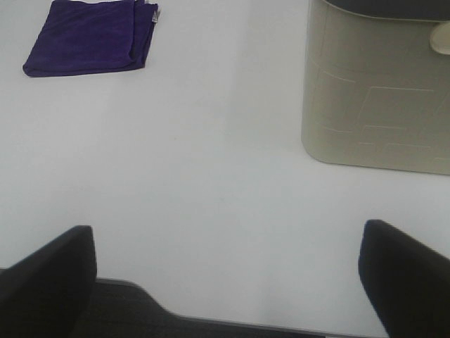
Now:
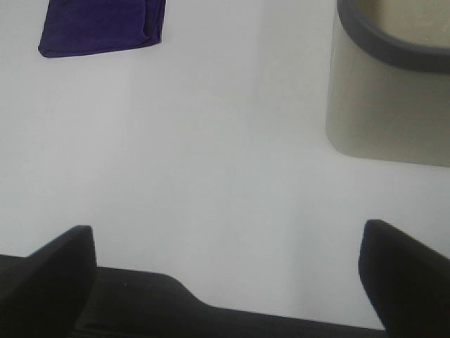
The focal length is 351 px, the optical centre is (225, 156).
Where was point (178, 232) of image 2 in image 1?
[147, 236]
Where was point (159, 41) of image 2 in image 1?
[144, 67]
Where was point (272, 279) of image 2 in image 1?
[249, 284]
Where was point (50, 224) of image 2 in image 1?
[5, 230]
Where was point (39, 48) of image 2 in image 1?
[24, 67]
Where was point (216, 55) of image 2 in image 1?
[197, 78]
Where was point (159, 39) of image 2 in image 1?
[144, 64]
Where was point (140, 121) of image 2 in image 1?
[118, 131]
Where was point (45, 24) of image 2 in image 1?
[33, 48]
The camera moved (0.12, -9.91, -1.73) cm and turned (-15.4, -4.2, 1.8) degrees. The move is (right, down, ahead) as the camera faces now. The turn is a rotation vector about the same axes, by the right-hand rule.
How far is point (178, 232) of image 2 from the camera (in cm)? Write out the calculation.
Same point in image 1: (147, 236)
Lens distortion: small
Without the rotation = (147, 236) rotated by (15.4, 4.2, -1.8) degrees = (176, 142)
Parallax in y = 142 − 232 = -90 px
Pixels from centre = 142 − 156 = -14 px
Depth = (focal length × move down − pixels from centre × move ahead) / parallax = (351 × (-9.91) − (-14) × (-1.73)) / (-90) = (-3478.41 − 24.22) / (-90) = -3502.63 / (-90) = 38.9 cm
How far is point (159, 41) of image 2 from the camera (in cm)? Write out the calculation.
Same point in image 1: (144, 67)
Lens distortion: small
Without the rotation = (144, 67) rotated by (15.4, 4.2, -1.8) degrees = (159, -39)
Parallax in y = -39 − 41 = -80 px
Pixels from centre = -39 − 156 = -195 px
Depth = (focal length × move down − pixels from centre × move ahead) / parallax = (351 × (-9.91) − (-195) × (-1.73)) / (-80) = (-3478.41 − 337.35) / (-80) = -3815.76 / (-80) = 47.7 cm
